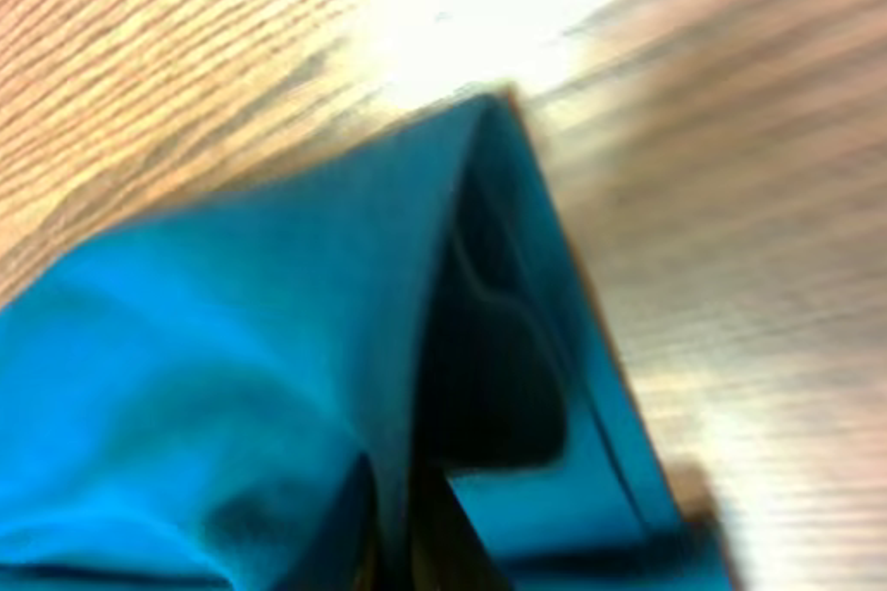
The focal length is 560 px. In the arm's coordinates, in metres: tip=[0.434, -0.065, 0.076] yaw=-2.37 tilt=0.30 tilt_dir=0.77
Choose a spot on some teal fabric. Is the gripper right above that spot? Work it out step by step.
Teal fabric: pixel (159, 438)
Going straight down, the gripper lands at: (472, 295)
Offset right in the picture ≈ -0.121 m
Offset up in the picture ≈ -0.080 m
Picture right, in the arm's axes = (cos(yaw), sin(yaw)) = (cos(-2.37), sin(-2.37)) = (-0.717, -0.697)
Picture up, in the arm's axes = (-sin(yaw), cos(yaw)) = (0.697, -0.717)
Move = offset right · picture right + offset up · picture up = -0.121 · (-0.717, -0.697) + (-0.080) · (0.697, -0.717) = (0.031, 0.142) m
Target = tip + move = (0.434, -0.065) + (0.031, 0.142) = (0.465, 0.077) m
Length of the move = √(0.031² + 0.142²) = 0.145 m
Lined up (within 0.02 m)? 0.145 ≥ 0.02, so no
